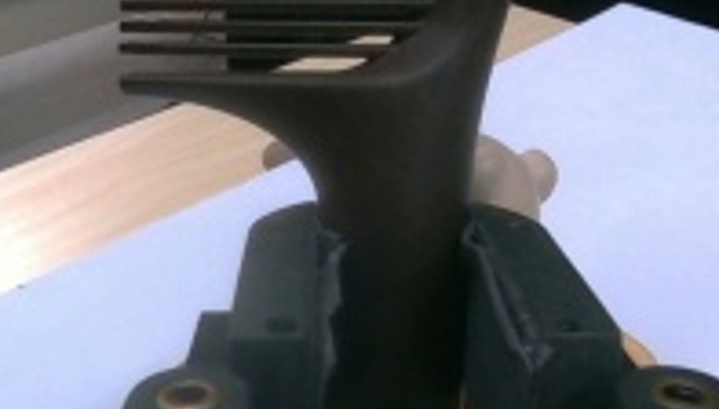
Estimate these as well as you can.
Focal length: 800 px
Q: So how far away from us is the dark comb seen at [399, 239] in this picture in m? Leave out the unit.
A: 0.086
Q: 0.22 m: is point [231, 209] farther than that from the camera? Answer yes or no.
A: Yes
Q: Work out how far point [74, 20] is from the camera's viewpoint. Report lengths in m. Leave out the unit.
A: 1.450
Q: Report the depth value at point [158, 253]. Report lengths in m. Leave out the unit.
A: 0.257
Q: Calculate the distance from the dark comb seen at [399, 239] to point [410, 78]. Report lengths in m. Leave out the unit.
A: 0.017
Q: what is distance of point [381, 74] to the camera
Report lengths in m. Leave out the unit.
A: 0.083
Q: in the picture how much farther away point [45, 104] is than point [658, 220]
Report lengths in m. Leave out the unit.
A: 1.441
Q: How far from the camera would you say point [410, 78] is in m? Leave out the unit.
A: 0.082
